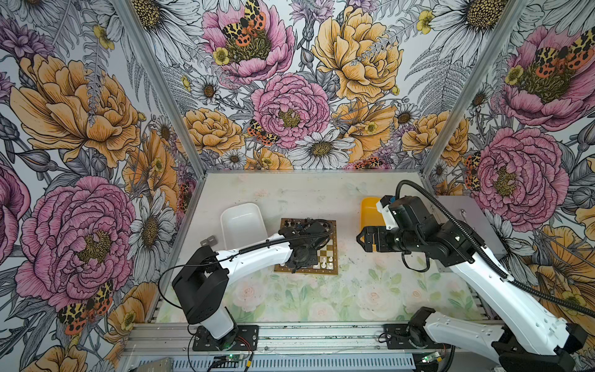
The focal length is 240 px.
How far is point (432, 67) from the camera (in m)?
0.896
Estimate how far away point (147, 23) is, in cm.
78.2
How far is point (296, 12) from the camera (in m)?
0.769
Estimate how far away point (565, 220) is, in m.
0.615
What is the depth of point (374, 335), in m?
0.778
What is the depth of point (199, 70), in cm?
89.7
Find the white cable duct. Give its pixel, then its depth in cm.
(390, 364), 71.3 cm
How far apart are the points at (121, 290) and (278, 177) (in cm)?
77.0
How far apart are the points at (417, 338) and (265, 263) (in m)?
0.495
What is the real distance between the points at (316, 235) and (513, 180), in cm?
67.8
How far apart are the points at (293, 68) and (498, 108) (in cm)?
74.8
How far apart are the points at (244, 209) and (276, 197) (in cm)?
18.6
